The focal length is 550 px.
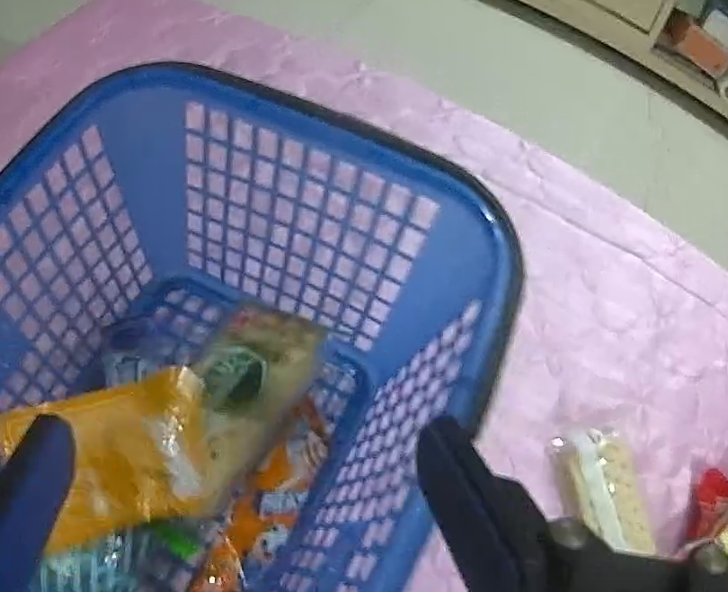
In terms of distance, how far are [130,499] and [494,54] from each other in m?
1.27

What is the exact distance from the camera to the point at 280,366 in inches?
9.94

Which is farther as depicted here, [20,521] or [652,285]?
[652,285]

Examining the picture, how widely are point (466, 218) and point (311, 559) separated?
0.14 m

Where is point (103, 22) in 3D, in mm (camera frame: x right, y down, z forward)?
(-217, -241, 398)

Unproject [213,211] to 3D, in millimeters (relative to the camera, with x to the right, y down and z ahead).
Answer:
(-70, -40, 251)

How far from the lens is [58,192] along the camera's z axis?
0.609 feet

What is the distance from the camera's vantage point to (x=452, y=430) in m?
0.11

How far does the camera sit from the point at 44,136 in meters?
0.17

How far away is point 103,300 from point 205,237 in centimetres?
6.0

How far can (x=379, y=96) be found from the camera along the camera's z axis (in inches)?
15.69

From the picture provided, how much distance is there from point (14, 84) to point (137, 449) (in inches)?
12.86

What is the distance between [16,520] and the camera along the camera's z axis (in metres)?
0.07

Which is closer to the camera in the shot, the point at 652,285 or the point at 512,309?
the point at 512,309

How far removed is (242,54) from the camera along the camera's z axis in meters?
0.40

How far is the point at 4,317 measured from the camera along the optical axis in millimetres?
184

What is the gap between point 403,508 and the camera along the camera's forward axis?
0.469ft

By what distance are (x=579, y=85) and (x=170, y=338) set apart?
125.2cm

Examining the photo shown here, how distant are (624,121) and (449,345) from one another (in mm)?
1239

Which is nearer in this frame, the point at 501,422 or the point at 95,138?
the point at 95,138

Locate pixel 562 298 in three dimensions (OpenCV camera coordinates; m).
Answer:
(0.129, 0.002, 0.340)

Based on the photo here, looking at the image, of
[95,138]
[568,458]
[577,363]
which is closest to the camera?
[95,138]

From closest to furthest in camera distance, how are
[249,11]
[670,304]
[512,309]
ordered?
[512,309]
[670,304]
[249,11]
